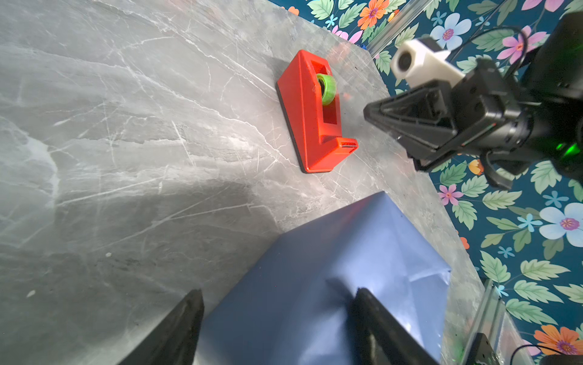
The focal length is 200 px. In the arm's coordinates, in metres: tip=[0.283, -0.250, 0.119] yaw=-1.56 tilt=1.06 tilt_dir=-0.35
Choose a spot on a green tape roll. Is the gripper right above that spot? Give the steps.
Green tape roll: at (326, 88)
Where the gripper would land: (277, 302)
Gap right in the picture ~ 0.100 m
Gap up in the picture ~ 0.238 m
Picture right, in the arm's axes = (cos(yaw), sin(yaw)) = (cos(-1.56), sin(-1.56)) = (0.011, -1.000)
Picture up, in the arm's axes = (-sin(yaw), cos(yaw)) = (1.000, 0.011)
Move = gap right * picture right + gap up * picture up = 0.100 * (0.011, -1.000) + 0.238 * (1.000, 0.011) = (0.239, -0.097) m
Goal = tip + move = (0.283, -0.250) + (0.239, -0.097) = (0.522, -0.347) m
Distance to move = sqrt(0.239**2 + (-0.097)**2) = 0.258 m
Lined up (within 0.02 m)? 0.258 >= 0.02, so no
